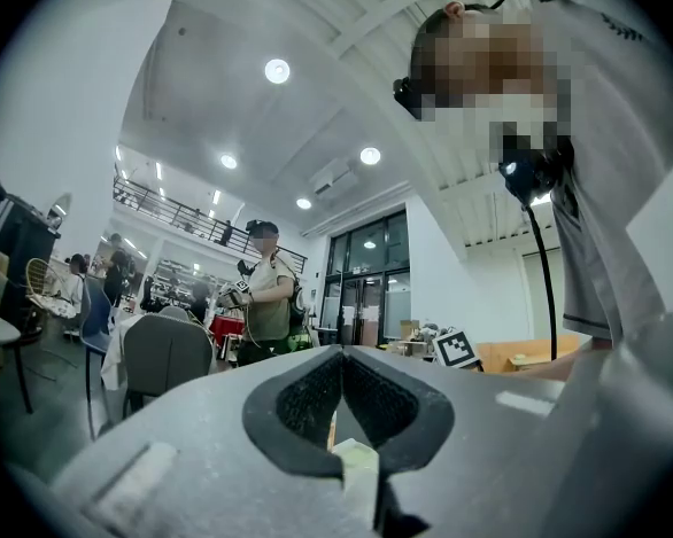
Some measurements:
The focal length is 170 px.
What distance separates the spot at pixel <355, 137> from the camera? Give it in cm. Digits only.

414

What distance separates the spot at pixel <192, 226> from the camera? Give it in cm. Digits only.

484

What distance separates the spot at pixel <374, 256> from the camera? Give it in cm. Digits only.

538

What distance separates the spot at pixel <311, 188> from the camera? Give it in cm. Digits only.

629

What distance separates the spot at pixel <309, 108> from the camera? Give it in cm. Digits only.

348

